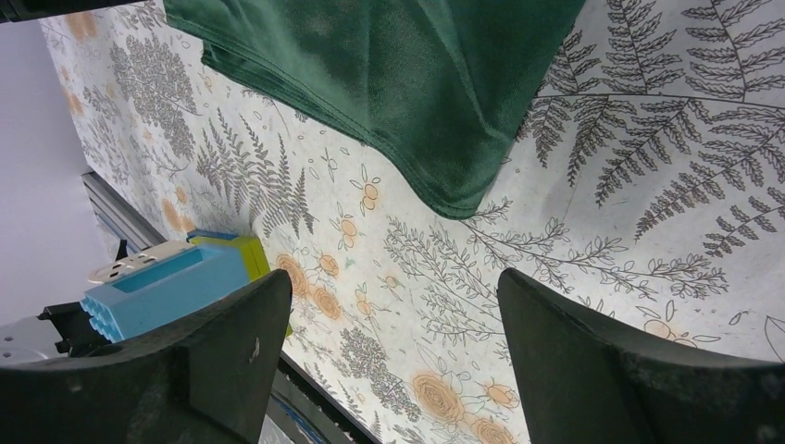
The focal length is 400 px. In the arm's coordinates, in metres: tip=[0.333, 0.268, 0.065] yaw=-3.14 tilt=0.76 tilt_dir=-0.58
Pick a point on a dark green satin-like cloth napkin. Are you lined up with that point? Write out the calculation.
Dark green satin-like cloth napkin: pixel (416, 73)
Going straight down, the gripper lands at: (474, 218)
Gap right in the image ≈ -0.030 m
Gap up in the image ≈ 0.064 m
Image right, in the arm's axes = (cos(yaw), sin(yaw)) = (cos(-3.14), sin(-3.14)) = (-1.000, -0.002)
Image up, in the arm's axes = (-sin(yaw), cos(yaw)) = (0.002, -1.000)
Move = gap right × image right + gap up × image up = -0.030 × (-1.000, -0.002) + 0.064 × (0.002, -1.000) = (0.030, -0.064) m
Target = tip + move = (0.333, 0.268) + (0.030, -0.064) = (0.363, 0.204) m
Distance to move = √(0.030² + (-0.064)²) = 0.071 m
Lined up (within 0.02 m)? 0.071 ≥ 0.02, so no
